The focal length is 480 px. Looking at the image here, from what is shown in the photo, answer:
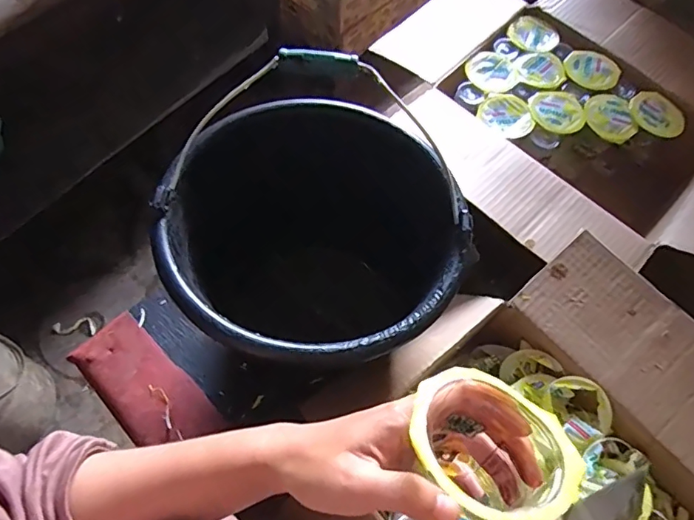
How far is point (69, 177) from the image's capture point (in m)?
1.21

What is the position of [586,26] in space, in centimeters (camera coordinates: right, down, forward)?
(35.4, -34.5, 71.5)

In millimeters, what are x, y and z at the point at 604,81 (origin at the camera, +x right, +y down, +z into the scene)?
(356, -246, 669)

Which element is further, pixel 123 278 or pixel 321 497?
pixel 123 278

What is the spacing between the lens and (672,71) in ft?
2.34

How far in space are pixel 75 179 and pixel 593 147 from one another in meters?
1.16

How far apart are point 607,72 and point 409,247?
1.234 ft

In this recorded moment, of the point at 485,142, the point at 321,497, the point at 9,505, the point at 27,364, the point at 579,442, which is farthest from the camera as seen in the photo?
the point at 27,364

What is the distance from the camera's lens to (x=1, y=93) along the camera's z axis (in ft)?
3.64

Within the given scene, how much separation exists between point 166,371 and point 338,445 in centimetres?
39.6

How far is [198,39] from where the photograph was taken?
4.781ft

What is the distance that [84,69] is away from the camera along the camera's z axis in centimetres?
122.8

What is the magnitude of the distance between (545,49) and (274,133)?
0.45 metres

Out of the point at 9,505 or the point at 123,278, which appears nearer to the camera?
the point at 9,505

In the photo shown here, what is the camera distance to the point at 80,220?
48.88 inches

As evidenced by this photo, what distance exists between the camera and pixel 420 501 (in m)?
0.21

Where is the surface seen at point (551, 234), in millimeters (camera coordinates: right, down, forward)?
(227, -28, 536)

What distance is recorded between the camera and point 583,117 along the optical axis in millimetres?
635

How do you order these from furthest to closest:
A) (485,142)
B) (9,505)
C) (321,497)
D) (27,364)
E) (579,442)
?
1. (27,364)
2. (485,142)
3. (579,442)
4. (9,505)
5. (321,497)

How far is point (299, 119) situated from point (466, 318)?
0.27m

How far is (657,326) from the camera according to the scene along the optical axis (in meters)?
0.48

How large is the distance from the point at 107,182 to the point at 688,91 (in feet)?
4.04

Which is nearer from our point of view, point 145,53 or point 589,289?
point 589,289
